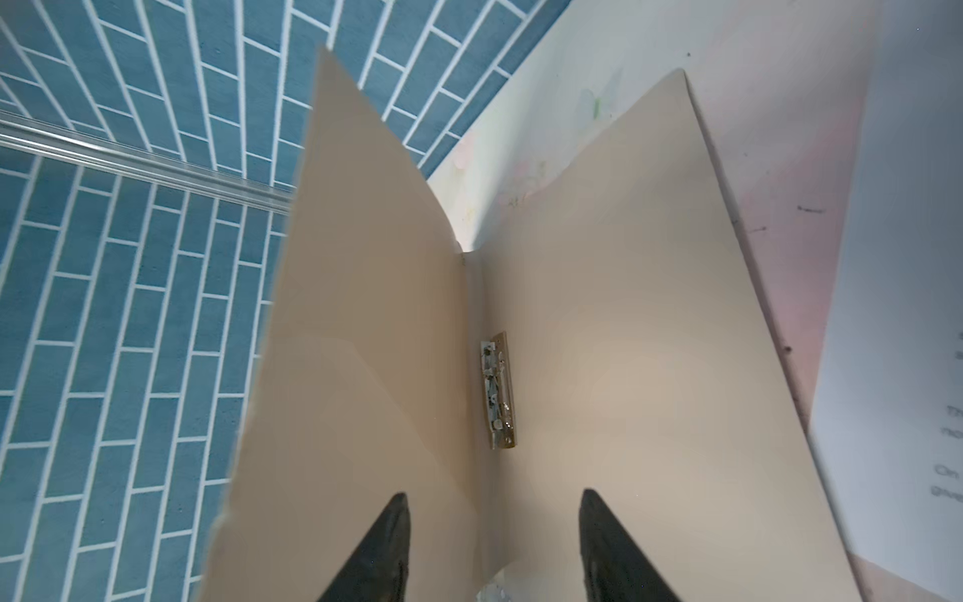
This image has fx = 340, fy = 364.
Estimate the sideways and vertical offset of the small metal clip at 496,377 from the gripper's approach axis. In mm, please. 11 millimetres right and 112 millimetres down
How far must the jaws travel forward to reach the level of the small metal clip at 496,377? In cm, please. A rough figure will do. 21 centimetres
